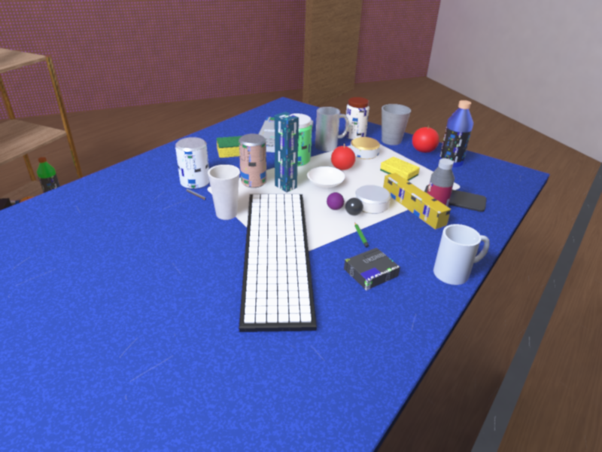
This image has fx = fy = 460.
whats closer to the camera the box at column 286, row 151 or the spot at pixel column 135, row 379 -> the spot at pixel column 135, row 379
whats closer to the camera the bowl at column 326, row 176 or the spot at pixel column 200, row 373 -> the spot at pixel column 200, row 373
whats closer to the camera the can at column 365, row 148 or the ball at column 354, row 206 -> the ball
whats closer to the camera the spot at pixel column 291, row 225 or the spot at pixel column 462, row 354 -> the spot at pixel column 291, row 225
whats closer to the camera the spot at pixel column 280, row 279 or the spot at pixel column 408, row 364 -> the spot at pixel column 408, row 364
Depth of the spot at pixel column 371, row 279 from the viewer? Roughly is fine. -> 852 mm
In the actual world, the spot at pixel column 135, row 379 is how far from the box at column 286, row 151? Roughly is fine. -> 610 mm
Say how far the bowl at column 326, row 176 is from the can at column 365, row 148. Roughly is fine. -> 169 mm
